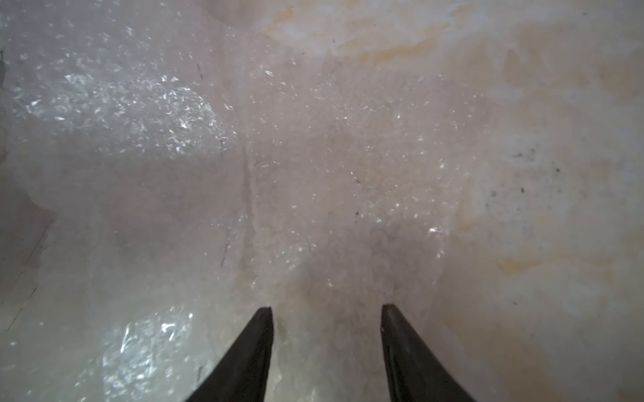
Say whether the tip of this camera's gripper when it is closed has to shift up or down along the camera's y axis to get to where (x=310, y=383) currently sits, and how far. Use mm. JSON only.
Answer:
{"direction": "down", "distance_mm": 38}

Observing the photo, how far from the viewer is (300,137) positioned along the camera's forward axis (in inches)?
5.96

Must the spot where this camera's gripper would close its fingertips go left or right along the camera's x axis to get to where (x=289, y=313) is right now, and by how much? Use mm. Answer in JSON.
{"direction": "left", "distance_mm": 20}

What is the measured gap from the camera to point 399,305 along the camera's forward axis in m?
0.11

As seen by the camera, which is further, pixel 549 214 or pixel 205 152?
pixel 205 152

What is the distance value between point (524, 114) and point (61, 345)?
0.33 metres

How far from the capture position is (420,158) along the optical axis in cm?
12.9

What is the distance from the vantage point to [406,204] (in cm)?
12.5

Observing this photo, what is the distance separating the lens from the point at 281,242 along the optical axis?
0.452 ft

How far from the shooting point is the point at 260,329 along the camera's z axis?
0.08m

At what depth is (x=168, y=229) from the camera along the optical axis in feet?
0.53

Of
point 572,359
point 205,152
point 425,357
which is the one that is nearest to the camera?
point 425,357

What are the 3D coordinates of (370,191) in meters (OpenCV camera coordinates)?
(0.027, -0.003, 0.132)

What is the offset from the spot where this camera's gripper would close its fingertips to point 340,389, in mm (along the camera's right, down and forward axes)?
(7, 38, 16)

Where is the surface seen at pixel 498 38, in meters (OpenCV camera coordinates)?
(0.105, -0.090, 0.136)

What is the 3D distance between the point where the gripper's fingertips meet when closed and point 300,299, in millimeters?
35

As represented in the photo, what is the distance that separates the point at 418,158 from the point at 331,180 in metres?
0.05

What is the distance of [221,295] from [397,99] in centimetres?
15.9

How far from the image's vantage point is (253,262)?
139mm

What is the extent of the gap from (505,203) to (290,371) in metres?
0.14

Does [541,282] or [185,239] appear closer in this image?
[541,282]

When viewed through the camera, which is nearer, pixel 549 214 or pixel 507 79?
pixel 549 214

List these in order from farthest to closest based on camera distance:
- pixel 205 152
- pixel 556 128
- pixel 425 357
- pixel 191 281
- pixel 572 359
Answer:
pixel 205 152
pixel 191 281
pixel 556 128
pixel 572 359
pixel 425 357

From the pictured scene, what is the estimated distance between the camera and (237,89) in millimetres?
175

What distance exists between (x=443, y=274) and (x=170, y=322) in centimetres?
16.5

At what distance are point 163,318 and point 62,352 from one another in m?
0.09

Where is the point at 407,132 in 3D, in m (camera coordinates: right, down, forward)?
(0.049, -0.036, 0.135)
